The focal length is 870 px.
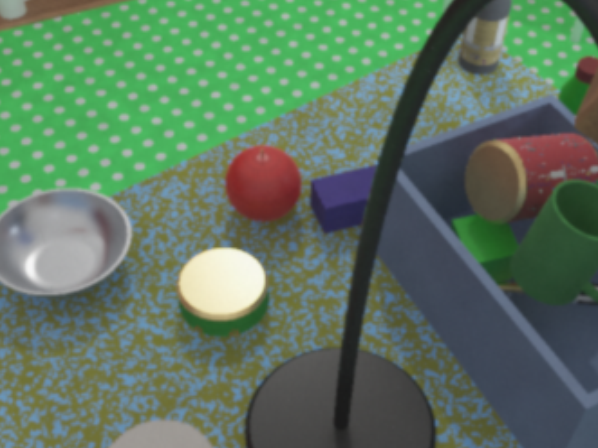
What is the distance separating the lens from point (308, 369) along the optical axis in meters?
0.758

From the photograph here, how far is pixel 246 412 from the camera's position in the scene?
0.733m

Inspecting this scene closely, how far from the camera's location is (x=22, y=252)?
861 mm

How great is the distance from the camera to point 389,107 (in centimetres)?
102.8

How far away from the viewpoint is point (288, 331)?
2.649ft
